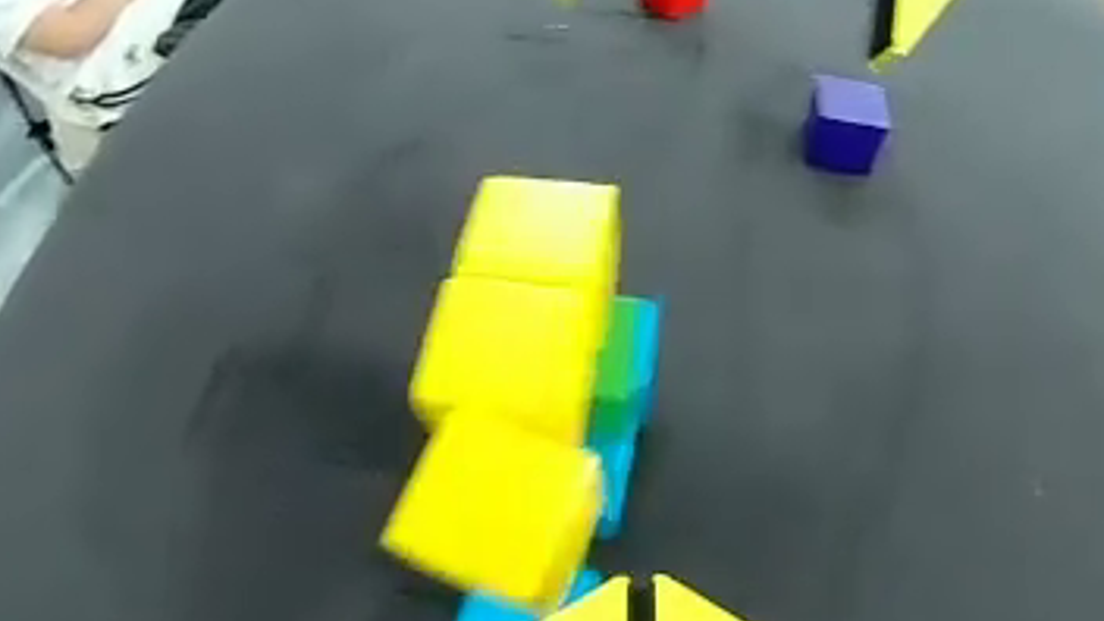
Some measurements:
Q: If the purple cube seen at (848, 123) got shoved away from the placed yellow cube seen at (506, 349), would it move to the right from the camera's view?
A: Yes
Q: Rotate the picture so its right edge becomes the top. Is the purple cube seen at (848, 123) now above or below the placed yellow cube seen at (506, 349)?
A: Above
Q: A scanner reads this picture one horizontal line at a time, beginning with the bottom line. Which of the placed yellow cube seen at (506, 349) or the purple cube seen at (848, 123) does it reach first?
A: The placed yellow cube
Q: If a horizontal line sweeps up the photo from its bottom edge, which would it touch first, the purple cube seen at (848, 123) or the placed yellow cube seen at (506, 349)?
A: The placed yellow cube
